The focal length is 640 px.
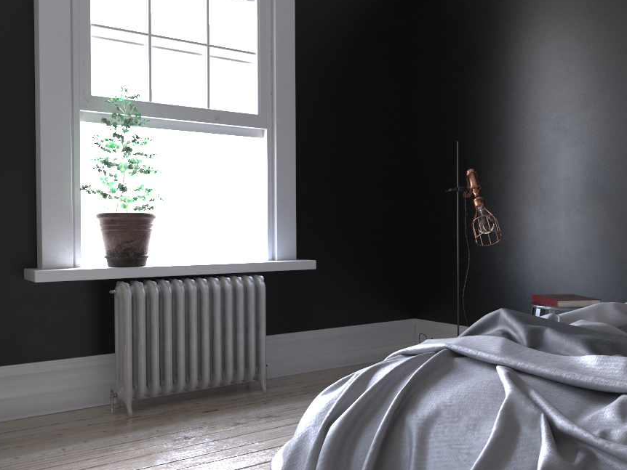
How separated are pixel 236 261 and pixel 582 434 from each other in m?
3.35

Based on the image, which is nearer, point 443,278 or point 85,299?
point 85,299

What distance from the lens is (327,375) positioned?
16.5 ft

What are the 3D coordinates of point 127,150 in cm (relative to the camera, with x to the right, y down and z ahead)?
(-114, -52, 397)

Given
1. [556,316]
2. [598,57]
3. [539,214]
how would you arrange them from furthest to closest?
[539,214] → [598,57] → [556,316]

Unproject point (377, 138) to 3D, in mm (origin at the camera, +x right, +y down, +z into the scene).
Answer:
(560, -841, 5617)

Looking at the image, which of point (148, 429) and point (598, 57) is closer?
point (148, 429)

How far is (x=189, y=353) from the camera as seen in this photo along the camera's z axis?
4277 millimetres

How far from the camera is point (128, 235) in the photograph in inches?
159

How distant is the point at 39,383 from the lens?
4003mm

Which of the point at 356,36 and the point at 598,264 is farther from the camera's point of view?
the point at 356,36

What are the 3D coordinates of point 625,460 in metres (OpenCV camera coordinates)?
(0.73, 0.53, 1.49)

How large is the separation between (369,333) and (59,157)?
2.90 metres

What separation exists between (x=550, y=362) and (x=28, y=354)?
3166 mm

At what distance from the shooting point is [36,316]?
4.01m

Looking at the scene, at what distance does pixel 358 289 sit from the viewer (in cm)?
550

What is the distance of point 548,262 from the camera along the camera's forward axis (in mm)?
4736

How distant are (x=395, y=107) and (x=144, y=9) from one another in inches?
92.9

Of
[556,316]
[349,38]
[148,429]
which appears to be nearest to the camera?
[556,316]

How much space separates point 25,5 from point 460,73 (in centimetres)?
333

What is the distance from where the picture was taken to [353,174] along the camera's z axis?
5462mm

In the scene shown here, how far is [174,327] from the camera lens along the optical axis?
4239mm

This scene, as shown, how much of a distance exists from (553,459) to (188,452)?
219 centimetres
